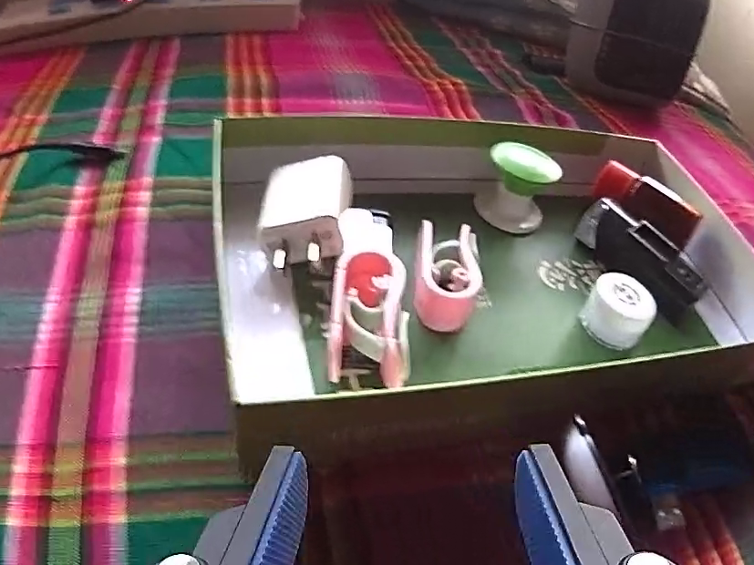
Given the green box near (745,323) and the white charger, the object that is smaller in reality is the white charger.
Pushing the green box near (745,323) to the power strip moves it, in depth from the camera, farther
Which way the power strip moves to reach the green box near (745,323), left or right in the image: right.
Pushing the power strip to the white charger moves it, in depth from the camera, closer
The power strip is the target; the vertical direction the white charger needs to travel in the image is up.
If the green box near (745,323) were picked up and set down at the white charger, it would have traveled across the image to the left.
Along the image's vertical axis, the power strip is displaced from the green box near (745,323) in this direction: up.
